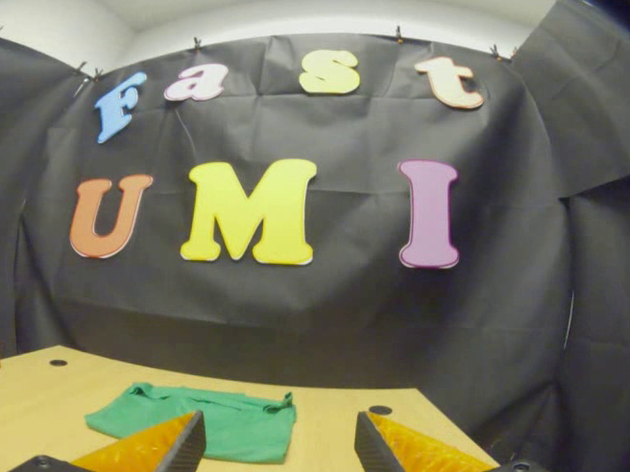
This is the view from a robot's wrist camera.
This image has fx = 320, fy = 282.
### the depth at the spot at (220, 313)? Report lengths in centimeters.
70.4 cm

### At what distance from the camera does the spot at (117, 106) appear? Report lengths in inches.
36.5 in

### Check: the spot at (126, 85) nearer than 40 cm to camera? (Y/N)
N

